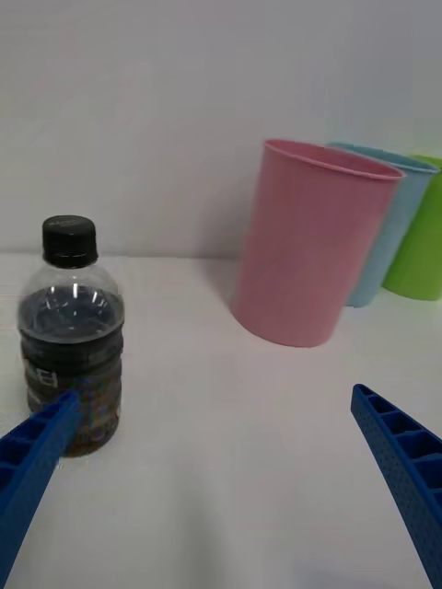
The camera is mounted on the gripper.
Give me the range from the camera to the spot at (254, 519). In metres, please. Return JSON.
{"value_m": 0.258}

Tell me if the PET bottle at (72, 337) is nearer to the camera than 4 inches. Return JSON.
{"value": false}

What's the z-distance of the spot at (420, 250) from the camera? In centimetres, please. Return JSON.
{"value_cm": 60.8}

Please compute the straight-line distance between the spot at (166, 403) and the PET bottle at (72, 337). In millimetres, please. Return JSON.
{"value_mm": 148}

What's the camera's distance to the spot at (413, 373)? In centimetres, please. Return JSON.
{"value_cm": 45.3}

